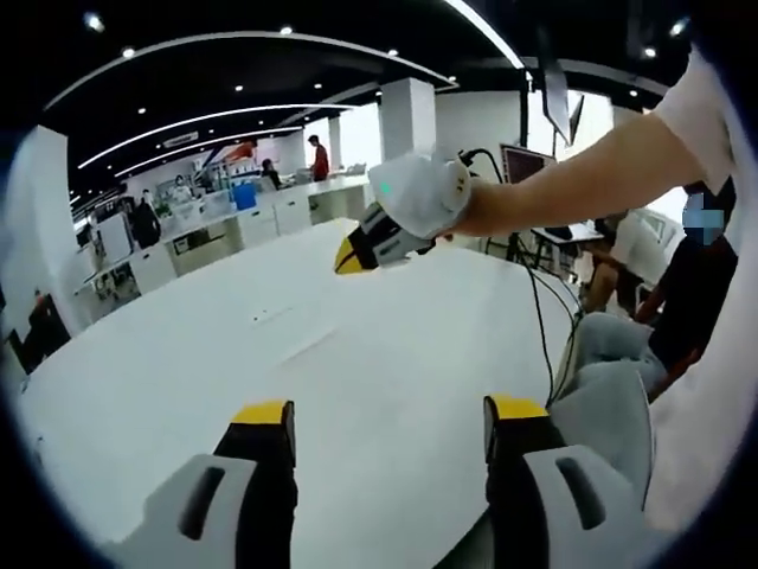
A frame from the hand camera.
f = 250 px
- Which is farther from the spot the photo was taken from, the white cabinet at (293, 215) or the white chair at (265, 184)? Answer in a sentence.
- I'd go with the white chair.
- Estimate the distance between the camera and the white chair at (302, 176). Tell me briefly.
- Looks like 426.2 centimeters.
